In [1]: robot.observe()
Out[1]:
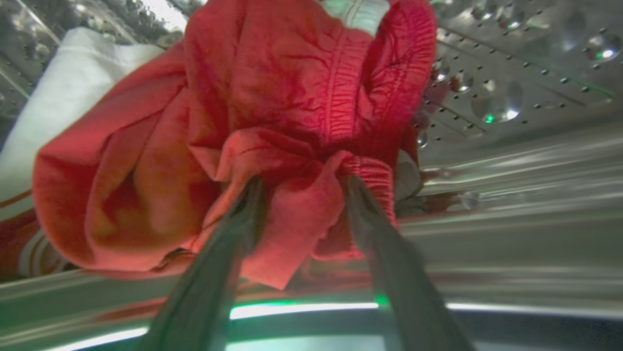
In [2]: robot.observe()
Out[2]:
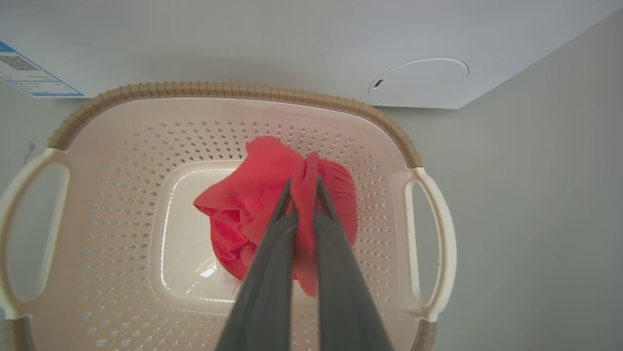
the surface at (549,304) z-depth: 34.3 cm.
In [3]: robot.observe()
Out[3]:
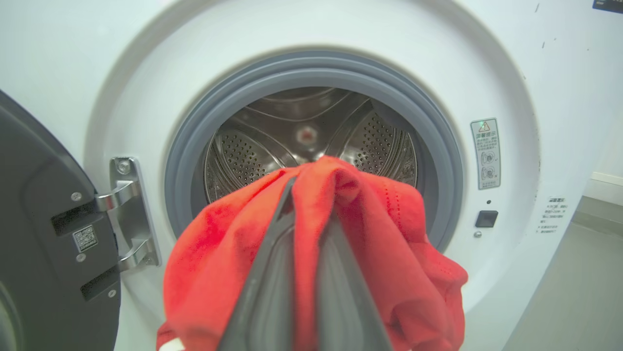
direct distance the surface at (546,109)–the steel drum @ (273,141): 53.1 cm.
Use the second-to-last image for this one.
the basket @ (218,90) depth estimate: 20.9 cm.
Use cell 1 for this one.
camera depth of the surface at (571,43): 21.0 cm.
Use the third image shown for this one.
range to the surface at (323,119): 62.5 cm.
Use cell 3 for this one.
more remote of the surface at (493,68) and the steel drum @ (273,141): The steel drum @ (273,141).
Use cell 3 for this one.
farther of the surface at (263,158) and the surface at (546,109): The surface at (263,158).
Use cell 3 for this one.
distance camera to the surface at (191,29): 21.0 cm.
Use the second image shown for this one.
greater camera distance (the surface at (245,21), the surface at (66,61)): The surface at (66,61).
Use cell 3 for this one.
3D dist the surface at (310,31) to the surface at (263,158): 48.7 cm.
